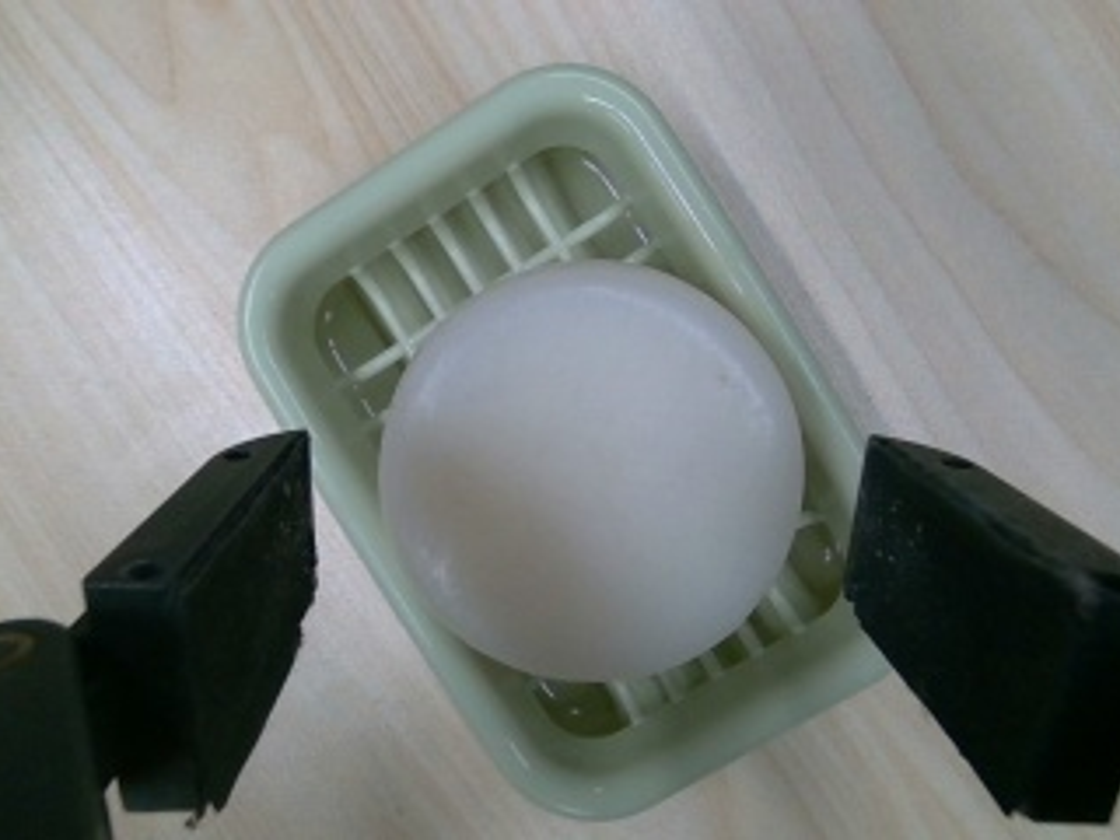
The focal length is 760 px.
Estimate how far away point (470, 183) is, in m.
0.138
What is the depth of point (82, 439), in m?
0.173
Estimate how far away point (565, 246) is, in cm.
14.5
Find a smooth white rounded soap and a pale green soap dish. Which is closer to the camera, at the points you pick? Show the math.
Smooth white rounded soap: pixel (593, 456), depth ~ 11.0 cm
Pale green soap dish: pixel (551, 180), depth ~ 14.7 cm
Depths: 11.0 < 14.7
Closer to the camera: smooth white rounded soap
